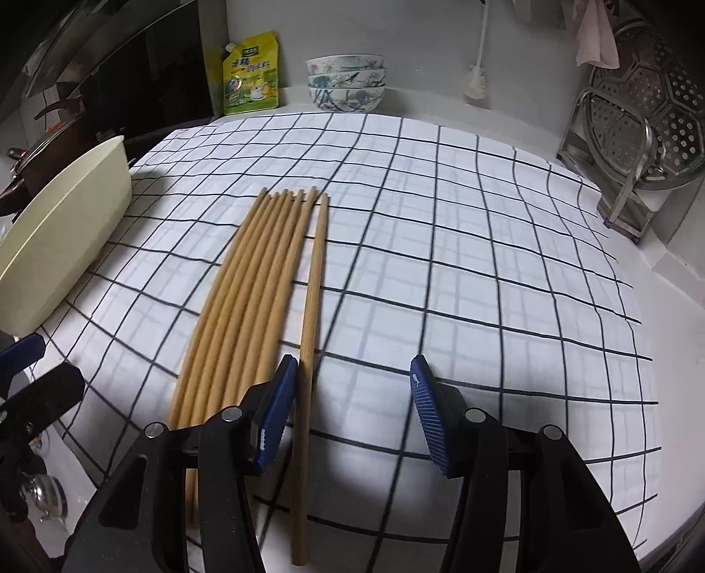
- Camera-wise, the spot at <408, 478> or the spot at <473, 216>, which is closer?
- The spot at <408, 478>
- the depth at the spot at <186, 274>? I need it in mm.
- 160 millimetres
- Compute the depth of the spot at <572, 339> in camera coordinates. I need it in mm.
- 133 millimetres
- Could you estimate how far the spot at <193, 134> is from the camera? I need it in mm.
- 329 millimetres
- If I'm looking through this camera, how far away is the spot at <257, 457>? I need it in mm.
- 64 millimetres
